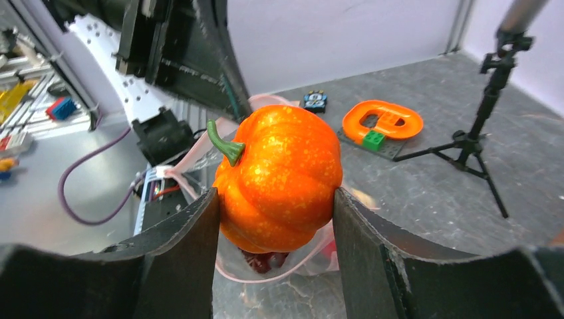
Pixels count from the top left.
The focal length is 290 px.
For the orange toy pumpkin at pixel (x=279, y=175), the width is 2.6 inches.
